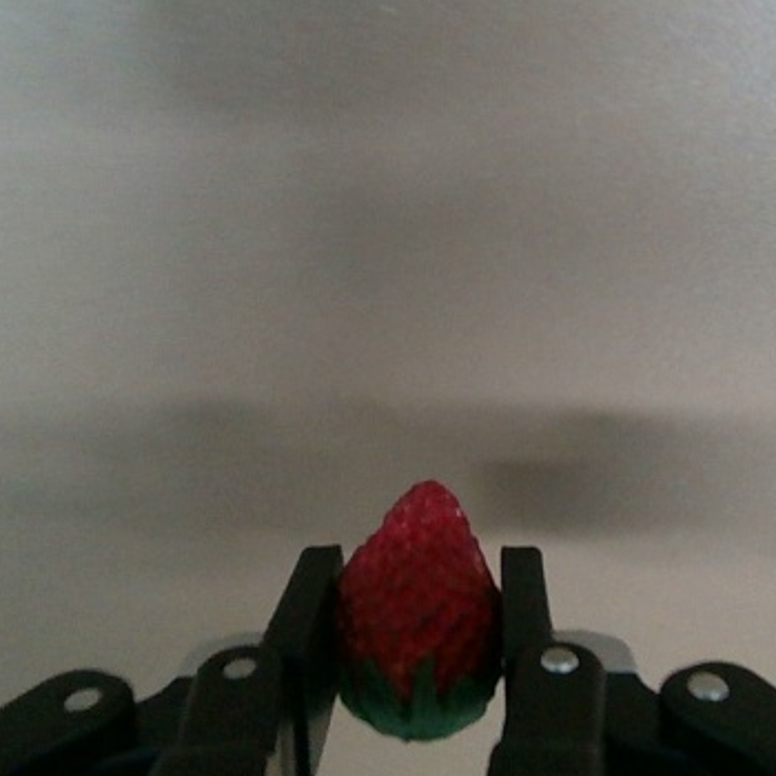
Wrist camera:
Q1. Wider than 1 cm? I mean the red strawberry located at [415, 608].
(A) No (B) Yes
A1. B

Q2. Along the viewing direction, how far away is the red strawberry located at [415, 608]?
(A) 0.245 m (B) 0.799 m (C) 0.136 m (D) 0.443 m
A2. C

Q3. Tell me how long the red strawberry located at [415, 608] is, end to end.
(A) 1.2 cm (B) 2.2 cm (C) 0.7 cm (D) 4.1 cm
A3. D

